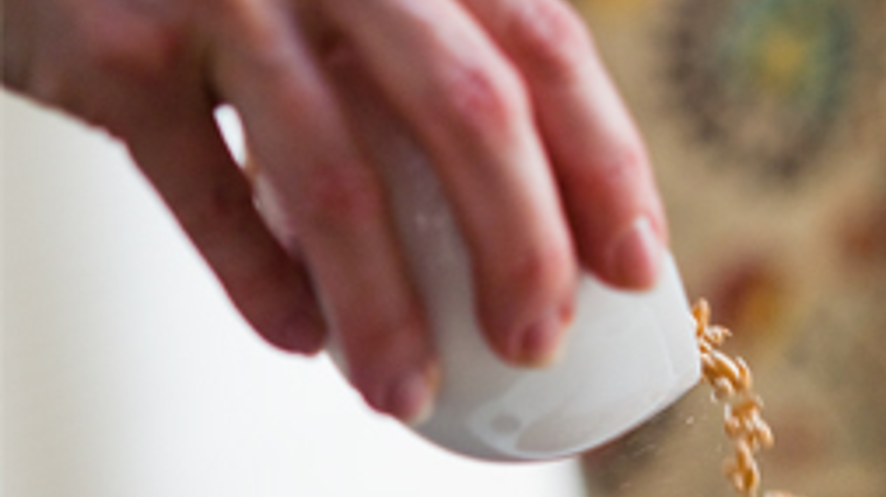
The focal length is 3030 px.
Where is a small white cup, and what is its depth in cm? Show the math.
Position in the image: (562, 393)
Endpoints: (379, 159), (646, 421)
Size in pixels = sqrt((646 - 379)^2 + (421 - 159)^2) = 374 px
Real size: about 6.3 cm
Depth = focal length * real size / size in pixels = 3030 * 6.3 / 374 = 51.0 cm
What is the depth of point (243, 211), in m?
0.50
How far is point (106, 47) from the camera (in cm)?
47.5
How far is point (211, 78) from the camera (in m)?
0.47
